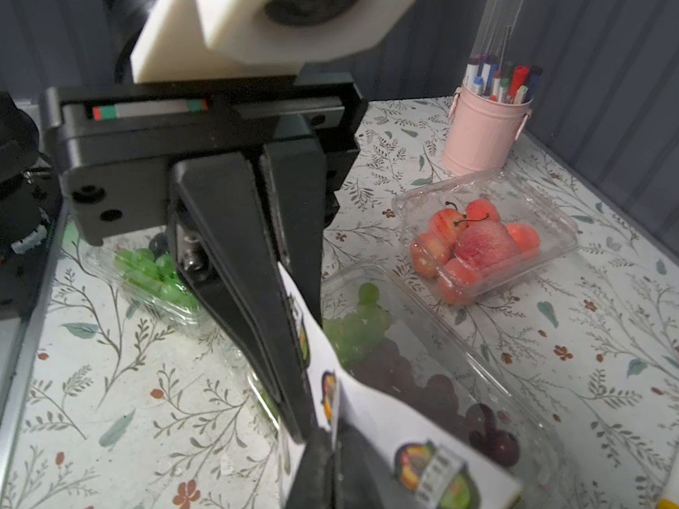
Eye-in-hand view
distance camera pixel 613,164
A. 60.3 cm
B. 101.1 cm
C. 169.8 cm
A

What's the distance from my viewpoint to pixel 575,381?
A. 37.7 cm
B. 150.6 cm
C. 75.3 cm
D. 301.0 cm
A

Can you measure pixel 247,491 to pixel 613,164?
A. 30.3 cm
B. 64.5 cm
B

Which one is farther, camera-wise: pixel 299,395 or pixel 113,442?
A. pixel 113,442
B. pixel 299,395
A

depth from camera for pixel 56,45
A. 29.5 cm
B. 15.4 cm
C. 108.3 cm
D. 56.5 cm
D

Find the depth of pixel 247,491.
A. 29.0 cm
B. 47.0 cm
A

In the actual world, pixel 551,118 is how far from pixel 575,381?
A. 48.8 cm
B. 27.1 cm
A

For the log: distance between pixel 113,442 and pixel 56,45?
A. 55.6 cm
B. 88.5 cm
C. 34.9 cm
A

